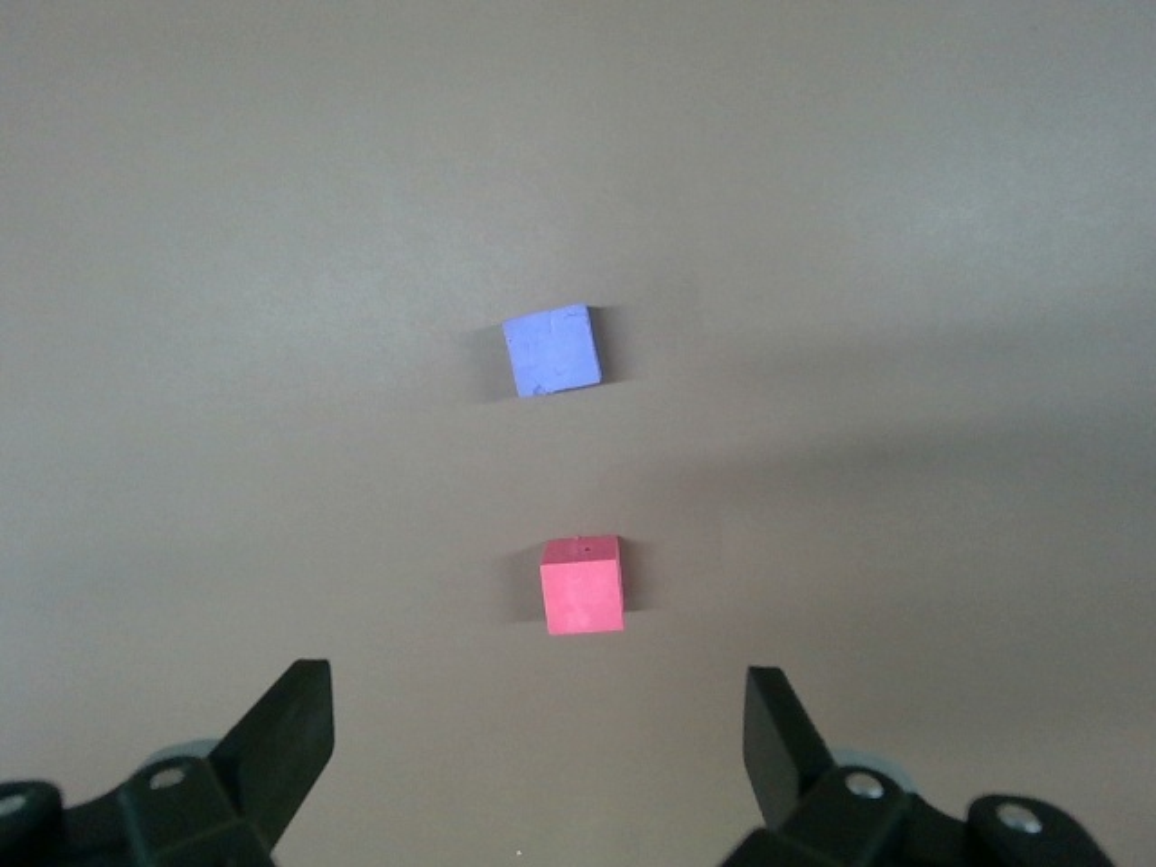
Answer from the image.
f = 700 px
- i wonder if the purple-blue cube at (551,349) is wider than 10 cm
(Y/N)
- N
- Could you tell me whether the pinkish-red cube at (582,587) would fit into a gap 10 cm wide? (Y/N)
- Y
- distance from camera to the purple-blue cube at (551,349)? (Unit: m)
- approx. 0.514 m
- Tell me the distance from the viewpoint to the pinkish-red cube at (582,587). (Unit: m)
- approx. 0.548 m
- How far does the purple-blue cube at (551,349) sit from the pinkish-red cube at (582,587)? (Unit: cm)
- approx. 18.6 cm
